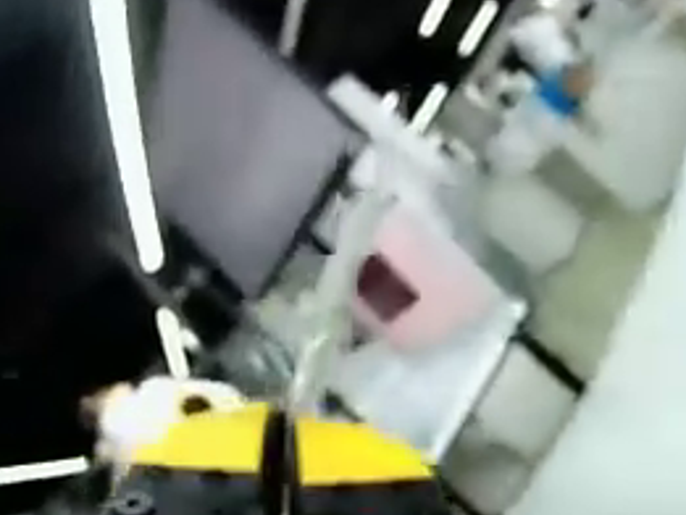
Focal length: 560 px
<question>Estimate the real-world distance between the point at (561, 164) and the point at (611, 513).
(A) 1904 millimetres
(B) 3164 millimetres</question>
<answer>B</answer>
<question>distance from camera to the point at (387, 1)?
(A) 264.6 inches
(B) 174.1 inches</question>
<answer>B</answer>
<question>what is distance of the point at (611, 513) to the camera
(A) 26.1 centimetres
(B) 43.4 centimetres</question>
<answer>B</answer>
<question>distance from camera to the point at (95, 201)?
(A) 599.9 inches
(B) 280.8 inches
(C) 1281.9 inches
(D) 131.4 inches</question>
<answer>D</answer>
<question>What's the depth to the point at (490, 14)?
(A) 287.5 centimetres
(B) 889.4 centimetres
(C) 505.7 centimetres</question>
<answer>C</answer>
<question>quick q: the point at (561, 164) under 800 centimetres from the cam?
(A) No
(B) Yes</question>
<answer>B</answer>
